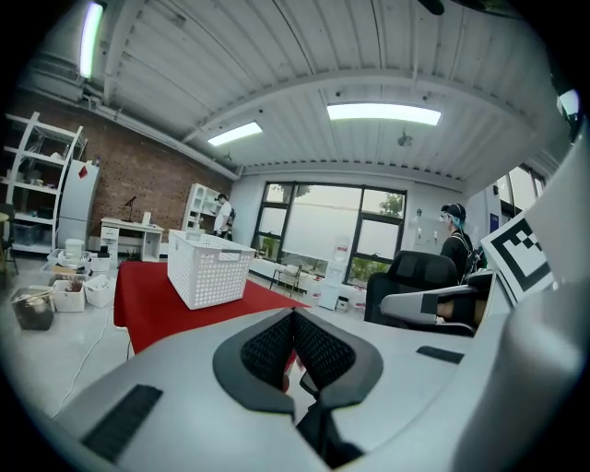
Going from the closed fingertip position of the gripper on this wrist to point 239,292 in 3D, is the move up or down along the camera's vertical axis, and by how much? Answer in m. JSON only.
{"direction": "down", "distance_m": 0.160}

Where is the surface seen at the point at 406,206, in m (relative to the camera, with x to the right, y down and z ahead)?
(2.375, -0.726, 2.396)

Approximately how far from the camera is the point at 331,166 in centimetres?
277.6

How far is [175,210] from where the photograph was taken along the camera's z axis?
281.4 centimetres

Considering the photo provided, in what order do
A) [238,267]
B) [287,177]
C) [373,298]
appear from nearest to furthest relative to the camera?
[238,267], [373,298], [287,177]

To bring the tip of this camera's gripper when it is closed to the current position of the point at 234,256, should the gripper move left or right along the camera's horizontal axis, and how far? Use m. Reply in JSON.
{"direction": "left", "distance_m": 0.211}

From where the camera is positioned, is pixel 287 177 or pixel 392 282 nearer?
pixel 392 282

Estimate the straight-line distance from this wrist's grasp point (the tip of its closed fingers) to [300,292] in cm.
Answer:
300.9

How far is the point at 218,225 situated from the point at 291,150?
7.737ft

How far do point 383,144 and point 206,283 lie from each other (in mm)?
2906

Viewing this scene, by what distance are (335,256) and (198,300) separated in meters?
2.328

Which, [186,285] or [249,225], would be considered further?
[249,225]

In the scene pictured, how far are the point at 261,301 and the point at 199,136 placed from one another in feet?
12.691

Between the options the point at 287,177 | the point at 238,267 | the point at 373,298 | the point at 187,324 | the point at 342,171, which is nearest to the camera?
the point at 187,324

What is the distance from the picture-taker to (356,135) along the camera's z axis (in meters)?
1.863

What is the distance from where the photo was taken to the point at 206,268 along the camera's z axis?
1.254ft

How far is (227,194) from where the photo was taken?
4.070 meters

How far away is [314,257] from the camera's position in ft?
10.670

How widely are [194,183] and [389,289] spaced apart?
4356 millimetres

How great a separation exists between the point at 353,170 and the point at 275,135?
172.3cm

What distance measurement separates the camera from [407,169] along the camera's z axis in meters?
2.113

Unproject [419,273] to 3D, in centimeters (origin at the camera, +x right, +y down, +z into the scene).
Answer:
(62.7, 16.3, 53.4)

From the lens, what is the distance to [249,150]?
2.944 meters

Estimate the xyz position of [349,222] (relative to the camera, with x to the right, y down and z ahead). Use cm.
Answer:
(127.1, -39.9, 295.2)

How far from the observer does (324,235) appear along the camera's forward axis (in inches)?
125.23

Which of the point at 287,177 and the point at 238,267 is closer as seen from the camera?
the point at 238,267

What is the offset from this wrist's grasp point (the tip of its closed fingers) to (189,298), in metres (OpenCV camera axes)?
(-0.332, 0.128, 0.247)
